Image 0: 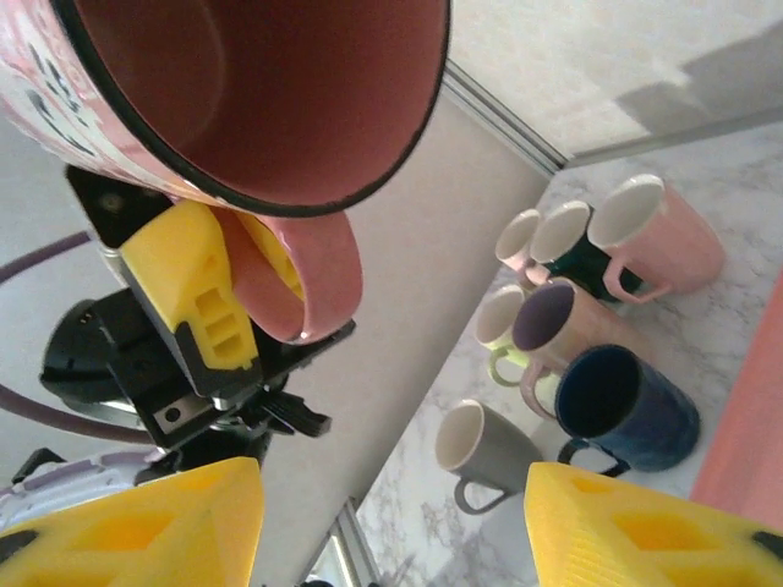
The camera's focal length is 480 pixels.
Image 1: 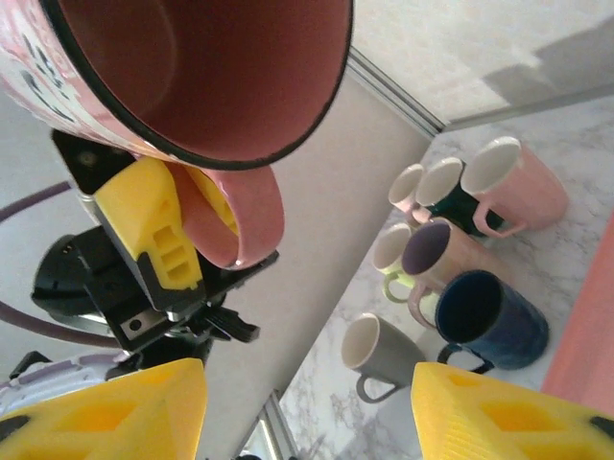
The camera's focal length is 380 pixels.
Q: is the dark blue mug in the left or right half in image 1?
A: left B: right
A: B: right
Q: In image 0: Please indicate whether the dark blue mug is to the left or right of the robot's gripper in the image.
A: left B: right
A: B: right
